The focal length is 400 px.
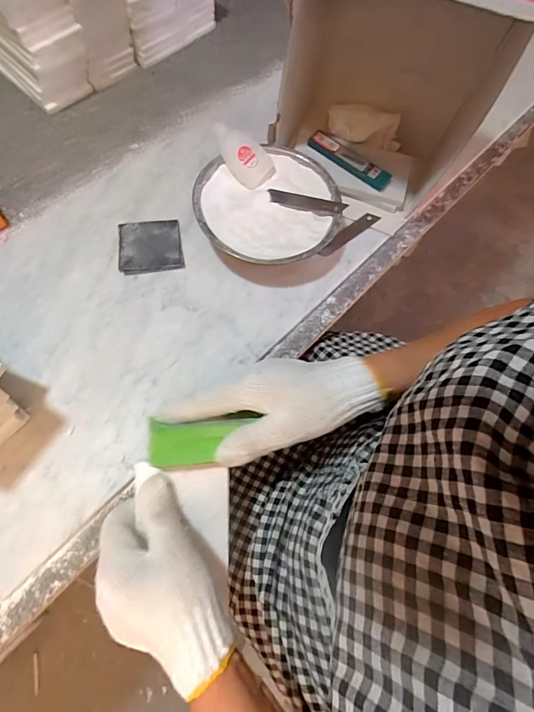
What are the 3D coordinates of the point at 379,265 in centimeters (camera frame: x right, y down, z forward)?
(13.9, -11.5, 50.4)

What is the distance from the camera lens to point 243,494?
43.8 centimetres

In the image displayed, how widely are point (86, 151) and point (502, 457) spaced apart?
0.573 metres

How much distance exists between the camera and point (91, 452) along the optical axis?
15.07 inches

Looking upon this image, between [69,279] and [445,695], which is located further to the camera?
[69,279]

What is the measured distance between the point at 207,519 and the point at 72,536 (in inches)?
5.13

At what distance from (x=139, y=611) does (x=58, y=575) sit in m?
0.131

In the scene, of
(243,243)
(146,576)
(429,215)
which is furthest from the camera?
(429,215)

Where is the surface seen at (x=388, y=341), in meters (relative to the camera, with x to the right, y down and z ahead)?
(0.146, -0.019, 0.499)

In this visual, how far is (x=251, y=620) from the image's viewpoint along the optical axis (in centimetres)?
39.3

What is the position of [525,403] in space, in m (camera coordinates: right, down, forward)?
(0.123, 0.022, 0.201)

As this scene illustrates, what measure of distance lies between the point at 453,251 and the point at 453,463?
57.30 inches

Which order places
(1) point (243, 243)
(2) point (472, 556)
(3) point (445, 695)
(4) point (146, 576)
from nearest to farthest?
(3) point (445, 695) < (2) point (472, 556) < (4) point (146, 576) < (1) point (243, 243)

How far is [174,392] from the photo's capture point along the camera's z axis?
409 mm

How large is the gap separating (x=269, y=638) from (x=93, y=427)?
0.822 feet

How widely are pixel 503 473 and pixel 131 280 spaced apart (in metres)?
0.393

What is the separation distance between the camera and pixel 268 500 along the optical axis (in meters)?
0.424

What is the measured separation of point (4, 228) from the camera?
1.506ft

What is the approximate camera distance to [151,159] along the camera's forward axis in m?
0.512

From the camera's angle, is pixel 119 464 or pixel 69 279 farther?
pixel 69 279

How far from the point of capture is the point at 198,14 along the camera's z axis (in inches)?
22.94

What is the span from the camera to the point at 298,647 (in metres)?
0.358

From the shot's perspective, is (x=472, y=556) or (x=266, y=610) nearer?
(x=472, y=556)
